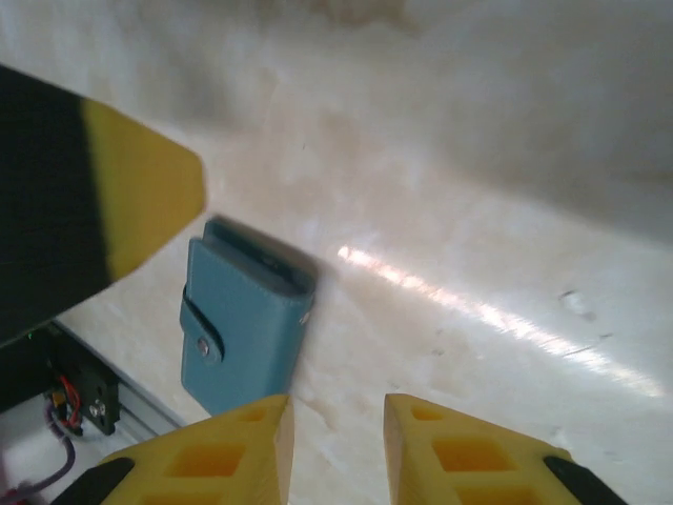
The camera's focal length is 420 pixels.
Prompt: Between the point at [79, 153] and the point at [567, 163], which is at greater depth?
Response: point at [567, 163]

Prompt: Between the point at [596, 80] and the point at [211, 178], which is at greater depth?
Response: point at [211, 178]

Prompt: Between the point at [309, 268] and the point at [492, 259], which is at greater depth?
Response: point at [309, 268]

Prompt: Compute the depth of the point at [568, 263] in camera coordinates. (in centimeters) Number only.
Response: 14

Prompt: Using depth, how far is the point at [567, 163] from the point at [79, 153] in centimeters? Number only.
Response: 13

